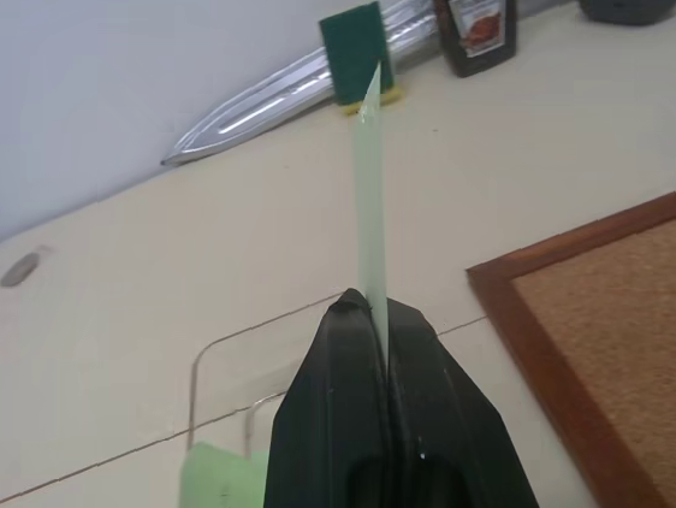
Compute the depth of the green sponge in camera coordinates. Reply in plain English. From where the picture was taken, the green sponge is about 0.482 m away.
